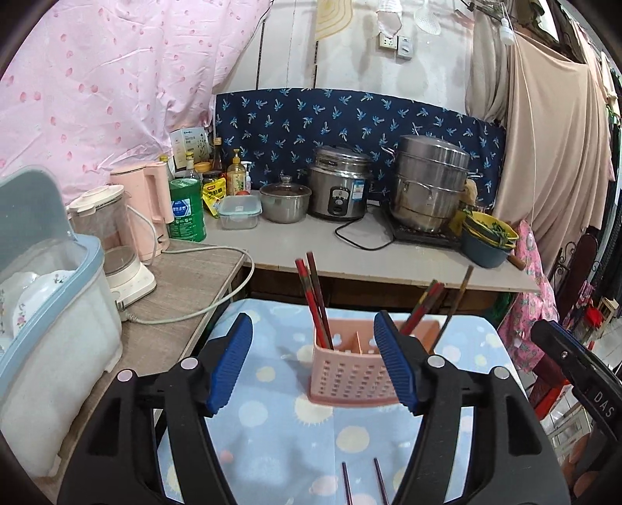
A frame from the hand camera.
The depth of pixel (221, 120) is 38.5 in.
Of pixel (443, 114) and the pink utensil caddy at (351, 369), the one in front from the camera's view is the pink utensil caddy at (351, 369).
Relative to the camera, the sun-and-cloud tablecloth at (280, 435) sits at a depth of 10.9 in.
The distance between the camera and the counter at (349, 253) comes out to 27.5 in.
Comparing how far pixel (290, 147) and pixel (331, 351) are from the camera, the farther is pixel (290, 147).
